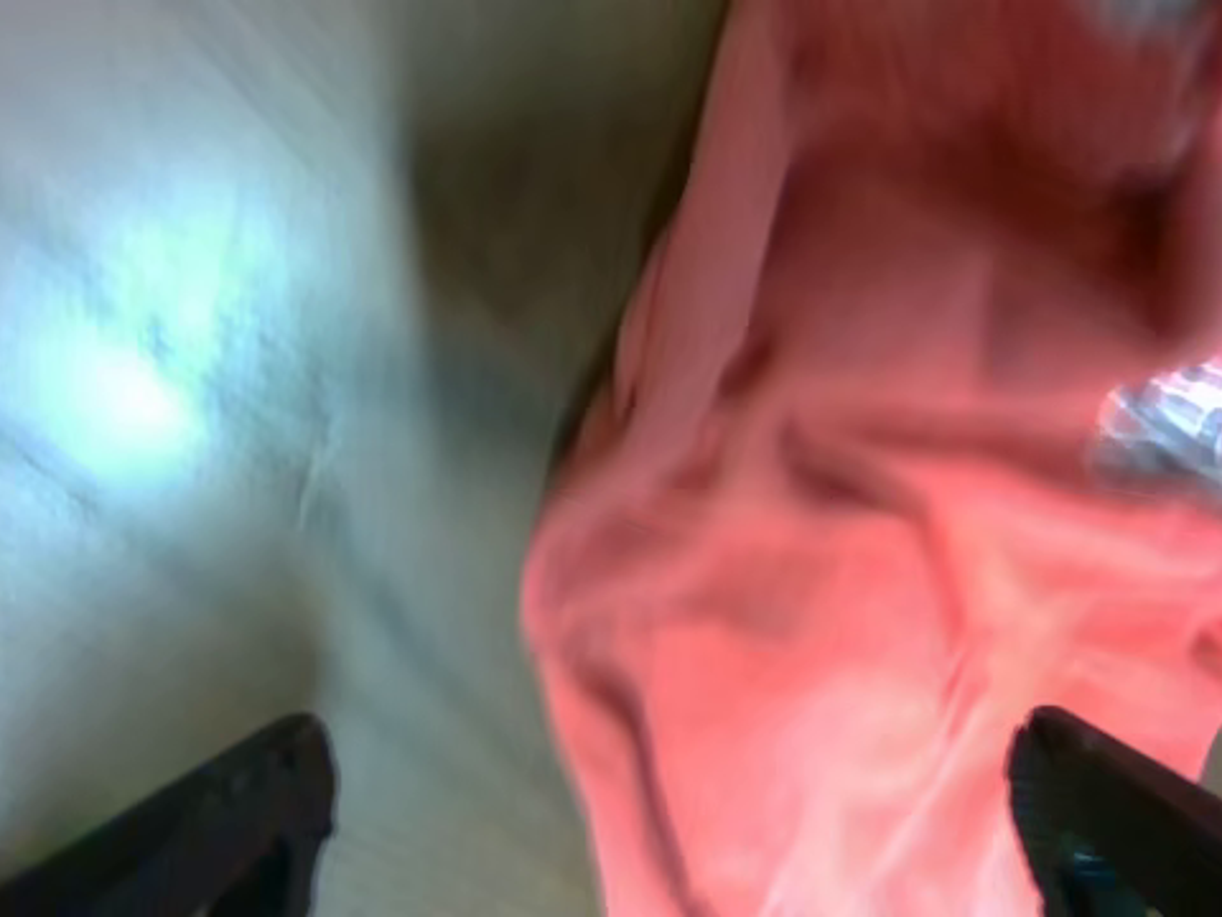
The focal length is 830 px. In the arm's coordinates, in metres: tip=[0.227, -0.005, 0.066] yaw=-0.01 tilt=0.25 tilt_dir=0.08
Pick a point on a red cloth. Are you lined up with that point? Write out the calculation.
Red cloth: pixel (846, 571)
Where the gripper would land: (571, 469)
Offset right in the picture ≈ 0.061 m
Offset up in the picture ≈ -0.031 m
Picture right, in the arm's axes = (cos(yaw), sin(yaw)) = (cos(-0.01), sin(-0.01)) = (1.000, -0.010)
Picture up, in the arm's axes = (-sin(yaw), cos(yaw)) = (0.010, 1.000)
Move = offset right × picture right + offset up × picture up = 0.061 × (1.000, -0.010) + (-0.031) × (0.010, 1.000) = (0.061, -0.032) m
New position = tip + move = (0.227, -0.005) + (0.061, -0.032) = (0.288, -0.037) m
Distance to move = √(0.061² + (-0.032)²) = 0.069 m
Lined up (within 0.02 m)? 0.069 ≥ 0.02, so no
